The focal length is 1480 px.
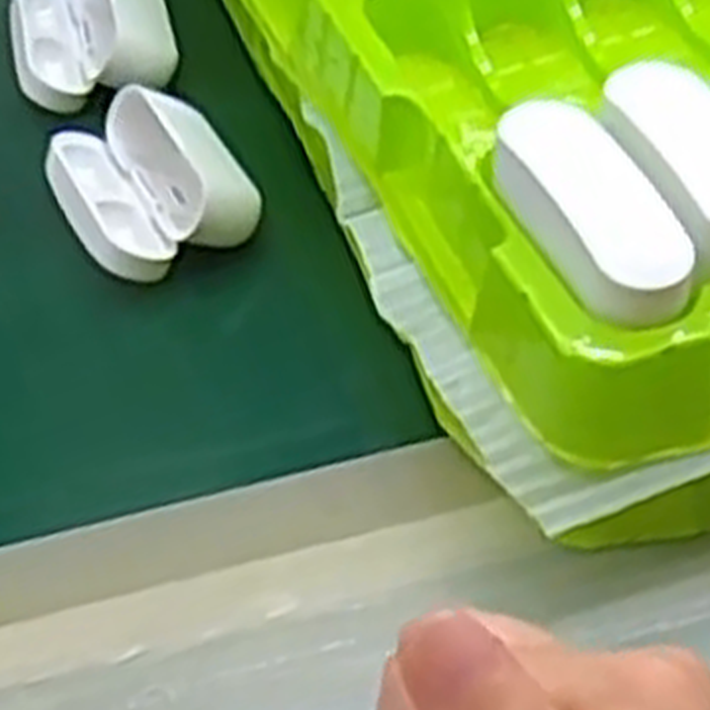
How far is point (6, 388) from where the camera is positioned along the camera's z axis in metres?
0.428

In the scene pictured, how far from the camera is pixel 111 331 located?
43.7 cm

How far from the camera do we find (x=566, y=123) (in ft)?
1.144

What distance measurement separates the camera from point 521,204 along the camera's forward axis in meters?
0.345

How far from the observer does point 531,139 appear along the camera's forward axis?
345mm

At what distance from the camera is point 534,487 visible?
1.107ft

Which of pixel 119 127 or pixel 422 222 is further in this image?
pixel 119 127

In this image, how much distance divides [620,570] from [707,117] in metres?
0.108

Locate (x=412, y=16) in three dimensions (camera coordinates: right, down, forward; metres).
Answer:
(0.016, -0.094, 0.420)

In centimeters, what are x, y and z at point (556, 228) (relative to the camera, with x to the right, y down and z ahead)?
(4.5, -2.8, 33.3)

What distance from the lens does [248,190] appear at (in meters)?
0.451

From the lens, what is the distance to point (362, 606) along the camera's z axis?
0.349 metres

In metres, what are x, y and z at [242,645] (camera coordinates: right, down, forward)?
(-0.027, 0.069, 0.345)

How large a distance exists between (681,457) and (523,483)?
1.42 inches

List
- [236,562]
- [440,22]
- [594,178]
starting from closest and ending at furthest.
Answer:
[594,178] → [236,562] → [440,22]

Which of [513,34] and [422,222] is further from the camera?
[513,34]

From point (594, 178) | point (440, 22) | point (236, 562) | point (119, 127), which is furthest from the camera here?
point (119, 127)

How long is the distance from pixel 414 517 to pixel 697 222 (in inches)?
4.03

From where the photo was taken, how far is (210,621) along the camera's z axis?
1.156 ft

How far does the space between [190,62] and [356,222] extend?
5.49 inches

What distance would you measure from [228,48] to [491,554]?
0.225 meters

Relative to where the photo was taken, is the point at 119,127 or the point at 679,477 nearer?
the point at 679,477
